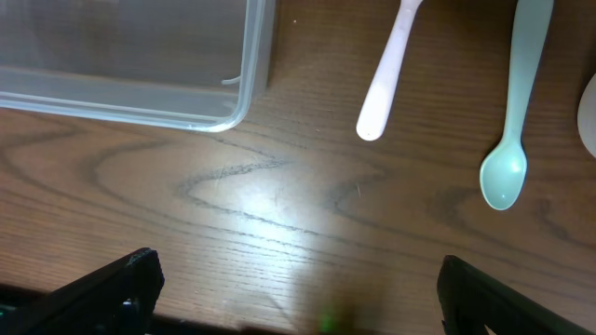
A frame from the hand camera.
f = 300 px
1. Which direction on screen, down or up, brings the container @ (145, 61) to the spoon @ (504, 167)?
down
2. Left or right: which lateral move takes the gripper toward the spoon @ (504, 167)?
right
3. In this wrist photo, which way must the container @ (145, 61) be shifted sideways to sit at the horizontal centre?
right
